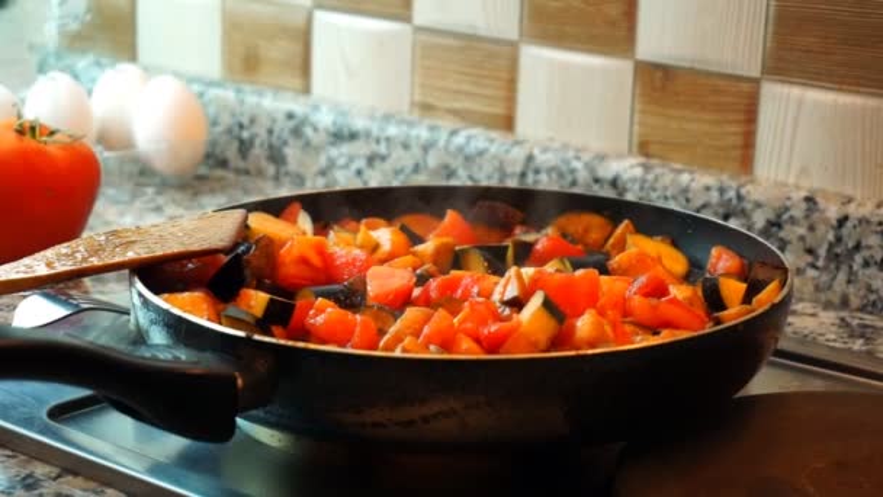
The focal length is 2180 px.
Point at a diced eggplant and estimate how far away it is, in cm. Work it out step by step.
Position in the image: (337, 292)
Opposite edges: (295, 295), (365, 292)
Size in pixels = √((365 - 295)² + (295 - 292)²) = 70 px
Actual size ≈ 2.9 cm
Depth = focal length · actual size / size in pixels = 2180 · 2.9 / 70 = 90.3 cm
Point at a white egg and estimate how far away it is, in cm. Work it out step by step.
Position in the image: (170, 127)
Opposite edges: (160, 76), (179, 175)
Size in pixels = √((179 - 160)² + (175 - 76)²) = 101 px
Actual size ≈ 5.8 cm
Depth = focal length · actual size / size in pixels = 2180 · 5.8 / 101 = 125.2 cm
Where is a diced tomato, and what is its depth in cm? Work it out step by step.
Position in the image: (568, 289)
Opposite edges: (530, 281), (597, 295)
Size in pixels = √((597 - 530)² + (295 - 281)²) = 68 px
Actual size ≈ 2.8 cm
Depth = focal length · actual size / size in pixels = 2180 · 2.8 / 68 = 89.8 cm
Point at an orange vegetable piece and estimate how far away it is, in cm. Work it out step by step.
Position in the image: (584, 228)
Opposite edges: (552, 221), (609, 234)
Size in pixels = √((609 - 552)² + (234 - 221)²) = 58 px
Actual size ≈ 2.7 cm
Depth = focal length · actual size / size in pixels = 2180 · 2.7 / 58 = 101.5 cm
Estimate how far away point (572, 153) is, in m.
1.152
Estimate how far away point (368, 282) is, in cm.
90.9
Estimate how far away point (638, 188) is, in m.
1.125
